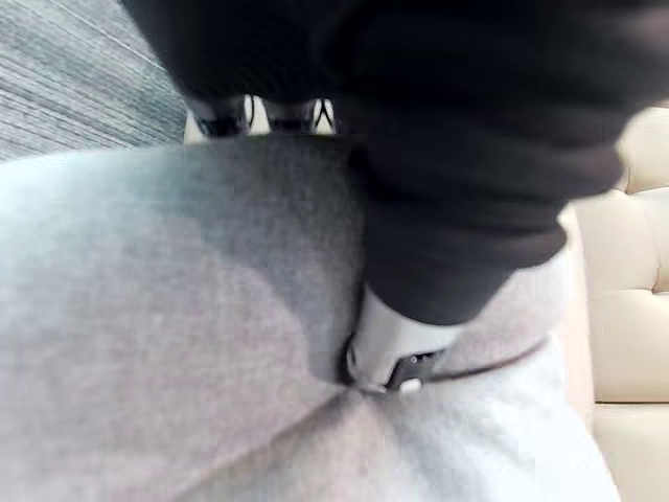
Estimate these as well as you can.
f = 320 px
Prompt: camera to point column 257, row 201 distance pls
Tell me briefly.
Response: 6.4 cm from the camera.

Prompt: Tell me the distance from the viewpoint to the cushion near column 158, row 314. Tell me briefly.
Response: 5.8 cm or so.

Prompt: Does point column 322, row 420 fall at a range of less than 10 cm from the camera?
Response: yes

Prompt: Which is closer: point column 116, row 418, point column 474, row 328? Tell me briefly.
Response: Point column 116, row 418, it seems.

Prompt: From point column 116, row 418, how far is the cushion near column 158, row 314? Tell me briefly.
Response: About 1.7 cm.

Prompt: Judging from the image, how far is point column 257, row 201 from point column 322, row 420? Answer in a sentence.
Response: That's roughly 6.0 cm.

